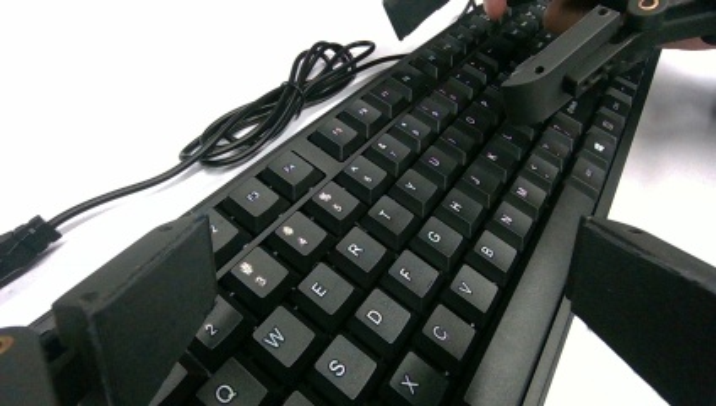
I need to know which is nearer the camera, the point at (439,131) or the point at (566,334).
point at (566,334)
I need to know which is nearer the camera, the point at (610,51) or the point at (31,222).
point at (31,222)
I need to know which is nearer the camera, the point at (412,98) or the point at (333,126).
point at (333,126)
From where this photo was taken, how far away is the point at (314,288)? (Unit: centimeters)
11.5
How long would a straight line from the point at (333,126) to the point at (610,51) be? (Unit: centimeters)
12.1
